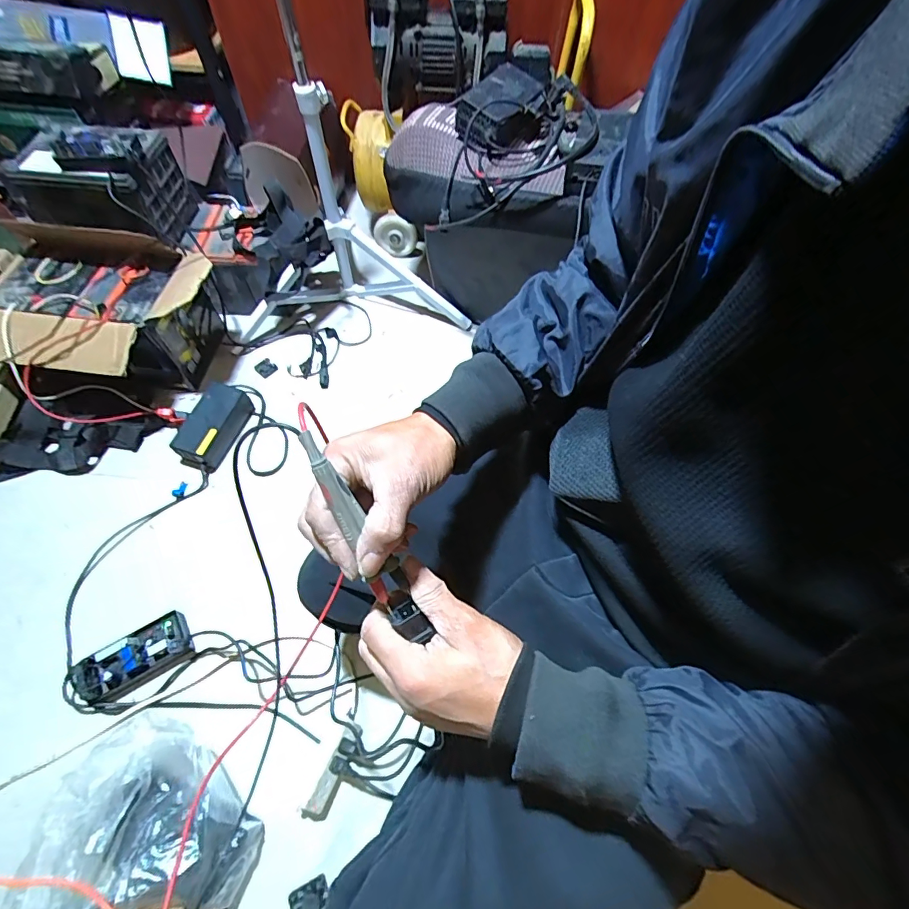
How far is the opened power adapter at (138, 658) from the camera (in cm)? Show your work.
Edge pixels: (74, 692), (188, 627)
Actual size ~ 21.0 cm
Size in the image = sqrt((188 - 74)**2 + (692 - 627)**2) = 131 px
Focal length ~ 450 px
Distance = focal length * actual size / size in the image = 450 * 21.0 / 131 = 72.1 cm
